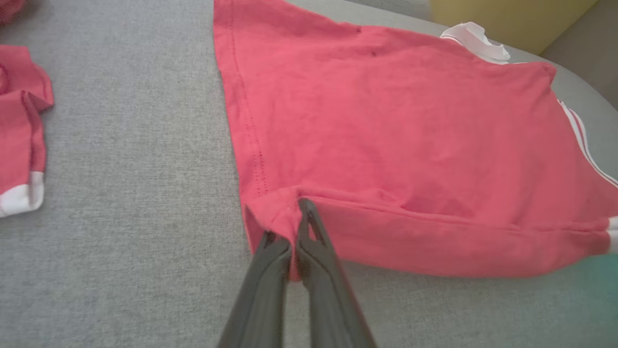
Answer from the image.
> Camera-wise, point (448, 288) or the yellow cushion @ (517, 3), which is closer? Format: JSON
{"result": "point (448, 288)"}
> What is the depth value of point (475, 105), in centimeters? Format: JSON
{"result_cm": 28.9}
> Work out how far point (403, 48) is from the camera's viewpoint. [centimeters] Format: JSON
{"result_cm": 30.5}
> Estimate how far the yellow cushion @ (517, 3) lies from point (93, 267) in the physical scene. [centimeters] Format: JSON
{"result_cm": 82.4}
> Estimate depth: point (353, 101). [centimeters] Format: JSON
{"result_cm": 23.4}
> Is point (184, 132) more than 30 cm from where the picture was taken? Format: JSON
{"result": false}
